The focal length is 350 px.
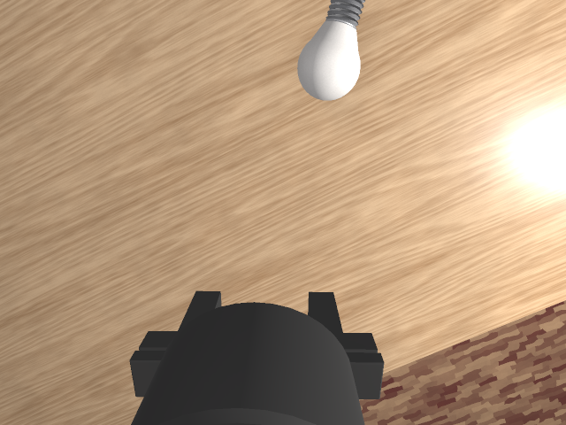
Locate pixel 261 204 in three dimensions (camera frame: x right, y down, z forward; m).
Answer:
(-0.021, -0.007, 0.333)

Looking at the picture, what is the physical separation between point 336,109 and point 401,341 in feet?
0.830

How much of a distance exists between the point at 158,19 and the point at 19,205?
8.47 inches

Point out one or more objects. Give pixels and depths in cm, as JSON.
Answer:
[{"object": "bulb", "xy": [332, 53], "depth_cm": 25.3}]

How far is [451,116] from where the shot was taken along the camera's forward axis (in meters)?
0.314

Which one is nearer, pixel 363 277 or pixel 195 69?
pixel 195 69

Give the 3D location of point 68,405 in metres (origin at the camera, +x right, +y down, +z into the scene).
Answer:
(-0.242, 0.217, 0.393)

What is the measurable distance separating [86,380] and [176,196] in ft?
0.780

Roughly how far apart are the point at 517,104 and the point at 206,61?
0.910ft

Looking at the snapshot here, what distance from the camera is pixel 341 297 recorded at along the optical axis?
14.23 inches

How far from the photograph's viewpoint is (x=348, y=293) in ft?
1.183

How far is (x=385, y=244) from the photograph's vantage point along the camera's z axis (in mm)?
346

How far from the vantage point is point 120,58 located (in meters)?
0.296

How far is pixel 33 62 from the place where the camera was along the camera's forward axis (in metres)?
0.296

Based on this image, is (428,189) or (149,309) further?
(149,309)

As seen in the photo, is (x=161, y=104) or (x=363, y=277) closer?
(x=161, y=104)

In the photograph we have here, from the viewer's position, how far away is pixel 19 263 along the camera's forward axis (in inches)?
13.61

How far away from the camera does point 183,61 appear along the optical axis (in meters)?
0.298
